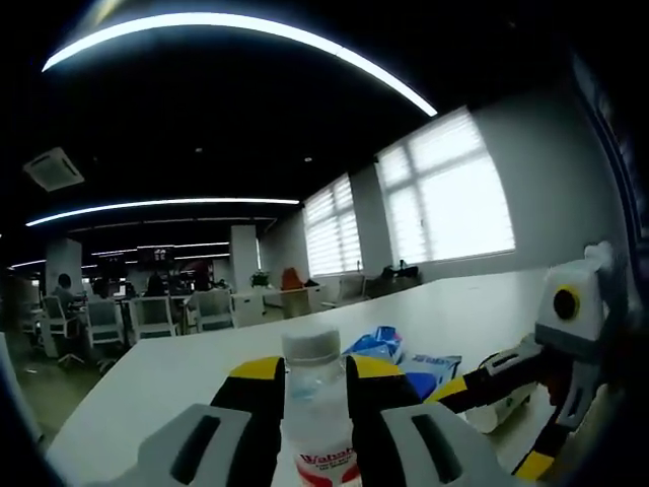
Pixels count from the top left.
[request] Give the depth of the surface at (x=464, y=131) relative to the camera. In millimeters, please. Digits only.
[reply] 1807
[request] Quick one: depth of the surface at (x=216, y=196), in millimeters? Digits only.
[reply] 3676
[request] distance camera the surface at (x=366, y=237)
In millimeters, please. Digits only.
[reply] 3375
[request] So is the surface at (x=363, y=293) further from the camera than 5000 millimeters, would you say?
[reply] No.
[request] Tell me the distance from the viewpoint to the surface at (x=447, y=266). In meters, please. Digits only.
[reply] 2.245
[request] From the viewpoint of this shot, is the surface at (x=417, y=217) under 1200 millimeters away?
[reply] No.
